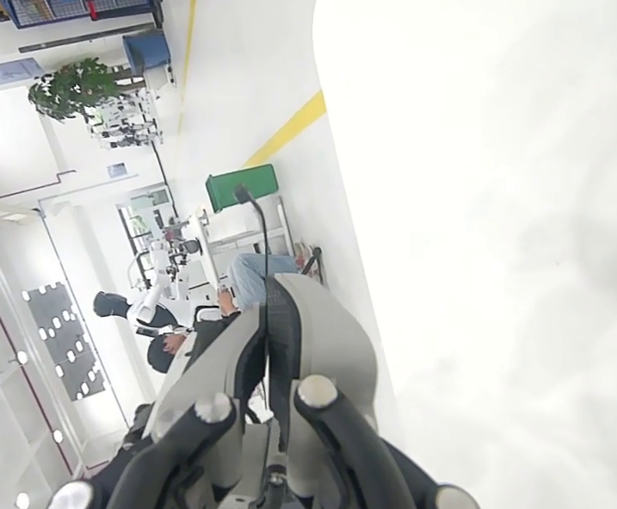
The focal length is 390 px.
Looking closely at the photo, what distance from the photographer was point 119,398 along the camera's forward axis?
6.55 metres

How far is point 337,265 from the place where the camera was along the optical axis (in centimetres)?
219.9

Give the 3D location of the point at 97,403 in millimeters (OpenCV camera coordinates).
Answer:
(-4049, 2864, 6568)

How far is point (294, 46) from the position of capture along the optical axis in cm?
198.7

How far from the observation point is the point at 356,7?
0.35 metres

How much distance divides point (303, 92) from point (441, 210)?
1.87 metres

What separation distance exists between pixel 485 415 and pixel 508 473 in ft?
0.16

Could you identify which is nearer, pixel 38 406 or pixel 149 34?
pixel 149 34

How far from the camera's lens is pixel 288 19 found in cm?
198.4

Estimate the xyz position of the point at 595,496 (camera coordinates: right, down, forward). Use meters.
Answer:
(0.183, 0.159, 0.255)

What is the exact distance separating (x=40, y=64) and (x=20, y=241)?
3.27 meters

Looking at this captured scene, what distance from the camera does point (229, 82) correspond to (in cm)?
308.7

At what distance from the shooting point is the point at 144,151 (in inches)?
270.24

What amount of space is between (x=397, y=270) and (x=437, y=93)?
0.16 metres

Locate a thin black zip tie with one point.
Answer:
(266, 245)

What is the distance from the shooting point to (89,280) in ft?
21.70

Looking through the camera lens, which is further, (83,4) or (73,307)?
(73,307)

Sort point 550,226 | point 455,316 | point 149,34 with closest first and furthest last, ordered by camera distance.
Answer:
point 550,226, point 455,316, point 149,34
